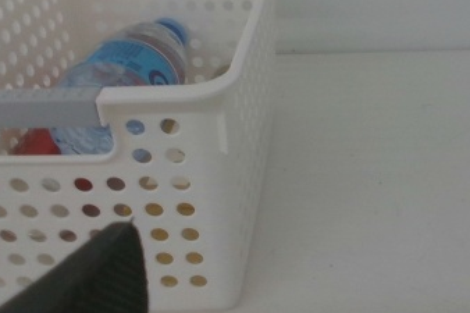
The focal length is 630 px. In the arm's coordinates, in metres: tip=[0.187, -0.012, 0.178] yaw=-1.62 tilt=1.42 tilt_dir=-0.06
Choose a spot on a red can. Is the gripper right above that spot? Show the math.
Red can: at (38, 141)
Going straight down, the gripper lands: below the picture
Offset right in the picture: about -0.165 m
Offset up in the picture: about 0.226 m
Picture right, in the arm's axes = (cos(yaw), sin(yaw)) = (cos(-1.62), sin(-1.62)) = (-0.049, -0.999)
Picture up, in the arm's axes = (-sin(yaw), cos(yaw)) = (0.999, -0.049)
Move = offset right * picture right + offset up * picture up = -0.165 * (-0.049, -0.999) + 0.226 * (0.999, -0.049) = (0.234, 0.154) m
New position = tip + move = (0.187, -0.012) + (0.234, 0.154) = (0.421, 0.142) m
Distance to move = sqrt(0.234^2 + 0.154^2) = 0.280 m
Lined up (within 0.02 m)? 0.280 >= 0.02, so no
